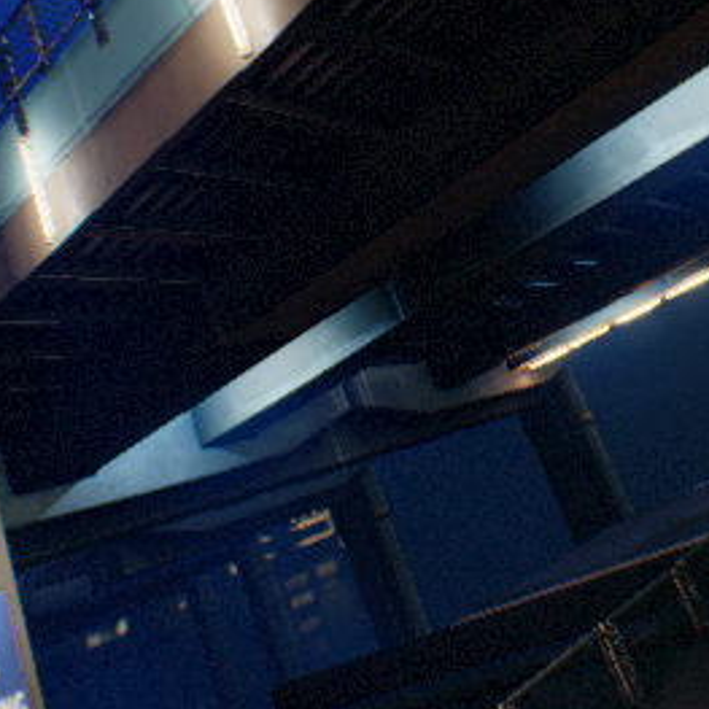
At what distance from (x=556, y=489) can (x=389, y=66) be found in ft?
114

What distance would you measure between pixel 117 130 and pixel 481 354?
22.2 m

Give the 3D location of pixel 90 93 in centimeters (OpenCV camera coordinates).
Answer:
(-387, -396, 1292)

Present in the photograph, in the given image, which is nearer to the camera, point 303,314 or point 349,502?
point 303,314

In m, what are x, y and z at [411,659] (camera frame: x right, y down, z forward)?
(1.48, 6.84, 21.42)

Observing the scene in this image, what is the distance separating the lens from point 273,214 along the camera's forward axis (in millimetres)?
15583

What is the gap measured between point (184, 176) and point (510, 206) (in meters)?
8.11

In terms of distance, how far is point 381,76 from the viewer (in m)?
12.2

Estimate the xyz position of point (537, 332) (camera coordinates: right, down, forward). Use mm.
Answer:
(6777, -934, 31123)

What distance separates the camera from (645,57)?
1083 cm

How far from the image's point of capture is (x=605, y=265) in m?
28.9

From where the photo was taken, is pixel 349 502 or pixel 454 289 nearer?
pixel 454 289

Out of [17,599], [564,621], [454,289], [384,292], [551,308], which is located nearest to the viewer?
[17,599]

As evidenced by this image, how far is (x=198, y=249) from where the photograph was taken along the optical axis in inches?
646

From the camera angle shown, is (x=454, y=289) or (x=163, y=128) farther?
(x=454, y=289)

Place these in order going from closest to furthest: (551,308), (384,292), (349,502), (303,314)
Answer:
(303,314), (384,292), (551,308), (349,502)

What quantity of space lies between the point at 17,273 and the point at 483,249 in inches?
370

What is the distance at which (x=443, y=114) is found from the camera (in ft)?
42.1

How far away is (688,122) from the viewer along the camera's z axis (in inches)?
608

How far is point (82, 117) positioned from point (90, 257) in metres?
3.03

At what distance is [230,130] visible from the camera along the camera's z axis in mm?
12765

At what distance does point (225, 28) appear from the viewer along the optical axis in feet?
35.5

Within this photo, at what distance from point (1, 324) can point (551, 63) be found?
10.6m
